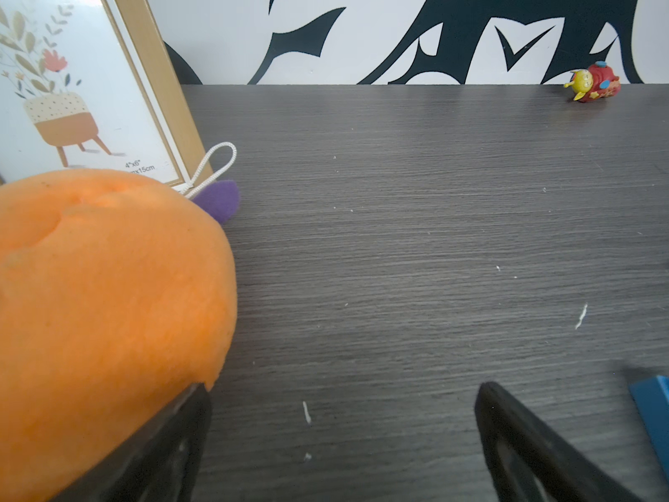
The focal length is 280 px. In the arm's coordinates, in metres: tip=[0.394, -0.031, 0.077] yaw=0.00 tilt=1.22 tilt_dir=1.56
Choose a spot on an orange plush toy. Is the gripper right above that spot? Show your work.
Orange plush toy: at (83, 270)
Where the gripper would land: (334, 437)
Error right in the image ≈ -0.083 m
Error up in the image ≈ 0.028 m
Image right, in the arm's axes = (cos(yaw), sin(yaw)) = (cos(0.00), sin(0.00)) = (1.000, 0.000)
Image up, in the arm's axes = (-sin(yaw), cos(yaw)) = (0.000, 1.000)
Move = error right × image right + error up × image up = -0.083 × (1.000, 0.000) + 0.028 × (0.000, 1.000) = (-0.083, 0.028) m
Target = tip + move = (0.394, -0.031) + (-0.083, 0.028) = (0.311, -0.003) m
Length of the move = √((-0.083)² + 0.028²) = 0.088 m
Lined up (within 0.02 m)? 0.088 ≥ 0.02, so no
